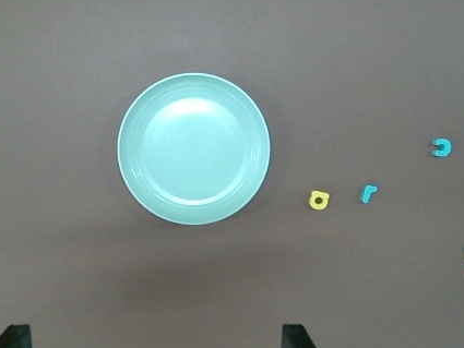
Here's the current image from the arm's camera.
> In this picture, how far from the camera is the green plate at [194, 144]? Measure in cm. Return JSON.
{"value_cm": 56.4}
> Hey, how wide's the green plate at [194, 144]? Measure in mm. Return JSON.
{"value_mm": 195}
